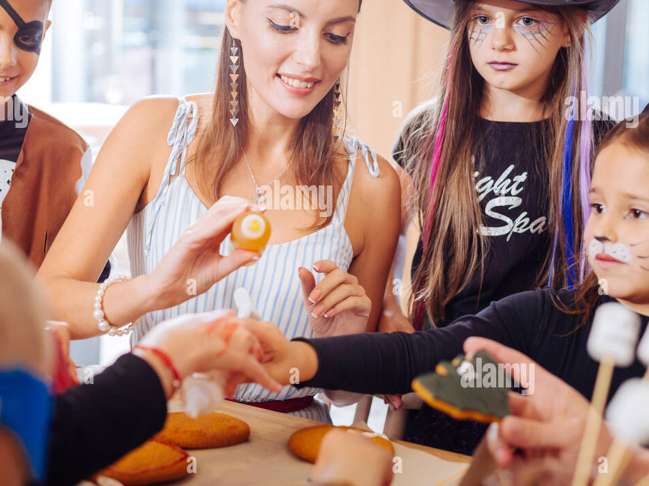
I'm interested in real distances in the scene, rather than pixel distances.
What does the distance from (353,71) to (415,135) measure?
3.12 feet

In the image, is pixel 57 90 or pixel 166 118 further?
pixel 57 90

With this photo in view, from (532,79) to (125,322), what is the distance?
2.61ft

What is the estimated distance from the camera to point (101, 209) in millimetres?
1325

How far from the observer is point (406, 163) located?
148cm

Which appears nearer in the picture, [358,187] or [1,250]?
[1,250]

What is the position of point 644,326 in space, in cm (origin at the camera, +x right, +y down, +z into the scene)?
(42, 11, 102)

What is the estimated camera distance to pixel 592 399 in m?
1.01

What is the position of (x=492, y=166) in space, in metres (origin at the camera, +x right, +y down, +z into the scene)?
(0.29, -0.13, 1.35)

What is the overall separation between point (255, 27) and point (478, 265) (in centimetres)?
56

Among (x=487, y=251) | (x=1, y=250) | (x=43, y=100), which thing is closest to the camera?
(x=1, y=250)

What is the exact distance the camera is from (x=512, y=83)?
1295 millimetres

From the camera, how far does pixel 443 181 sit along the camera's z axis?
135 centimetres

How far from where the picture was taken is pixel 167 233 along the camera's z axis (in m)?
1.37

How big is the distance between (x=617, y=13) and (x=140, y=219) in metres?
1.93

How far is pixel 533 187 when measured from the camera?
52.5 inches

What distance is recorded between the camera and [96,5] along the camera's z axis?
3185 millimetres

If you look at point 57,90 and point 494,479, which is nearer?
point 494,479

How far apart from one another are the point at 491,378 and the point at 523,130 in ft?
2.17

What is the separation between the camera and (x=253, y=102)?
1442mm

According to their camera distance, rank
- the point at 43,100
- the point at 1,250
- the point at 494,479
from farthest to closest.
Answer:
the point at 43,100 → the point at 494,479 → the point at 1,250

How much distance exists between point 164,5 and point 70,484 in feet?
8.72

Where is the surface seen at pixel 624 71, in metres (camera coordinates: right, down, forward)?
(1.06, -0.61, 2.77)
